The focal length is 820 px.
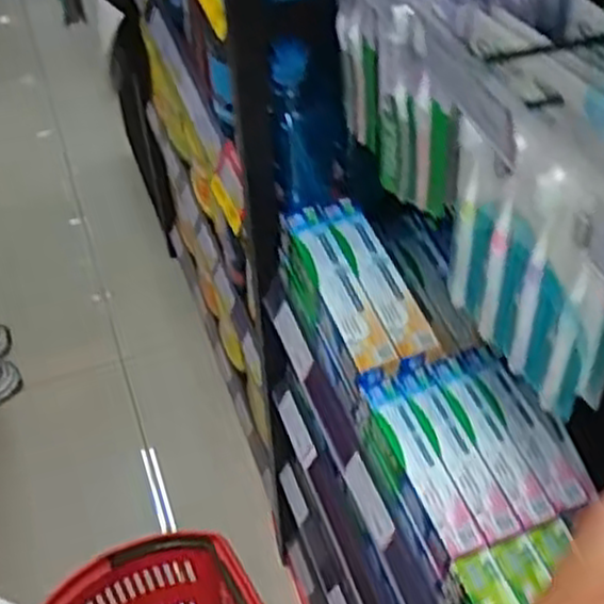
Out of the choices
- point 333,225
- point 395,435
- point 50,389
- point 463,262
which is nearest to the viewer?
point 463,262

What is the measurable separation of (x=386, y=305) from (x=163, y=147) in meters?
0.959

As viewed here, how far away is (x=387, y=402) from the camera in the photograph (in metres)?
0.771

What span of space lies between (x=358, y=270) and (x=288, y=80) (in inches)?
8.24

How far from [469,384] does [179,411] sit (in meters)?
1.168

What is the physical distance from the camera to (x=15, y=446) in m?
1.826

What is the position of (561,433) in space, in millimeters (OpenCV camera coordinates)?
(249, 126, 780)

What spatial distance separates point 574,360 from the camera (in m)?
0.571

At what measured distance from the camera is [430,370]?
2.589 ft

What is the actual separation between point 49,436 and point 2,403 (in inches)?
5.10

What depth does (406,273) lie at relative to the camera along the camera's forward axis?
2.959 ft

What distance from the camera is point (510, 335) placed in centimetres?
63.2

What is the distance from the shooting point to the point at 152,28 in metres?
1.281

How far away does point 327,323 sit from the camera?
0.817m

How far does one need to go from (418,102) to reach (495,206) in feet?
0.386

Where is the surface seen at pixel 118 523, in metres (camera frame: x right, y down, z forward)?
(-0.413, 0.501, 1.889)

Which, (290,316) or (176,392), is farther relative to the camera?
(176,392)

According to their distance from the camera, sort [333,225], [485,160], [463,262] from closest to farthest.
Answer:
1. [485,160]
2. [463,262]
3. [333,225]

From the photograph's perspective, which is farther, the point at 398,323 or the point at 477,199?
the point at 398,323

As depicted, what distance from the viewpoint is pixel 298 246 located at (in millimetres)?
904

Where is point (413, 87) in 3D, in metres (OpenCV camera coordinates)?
(0.087, -0.167, 0.635)

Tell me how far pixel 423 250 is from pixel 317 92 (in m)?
0.211

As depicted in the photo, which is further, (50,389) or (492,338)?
(50,389)
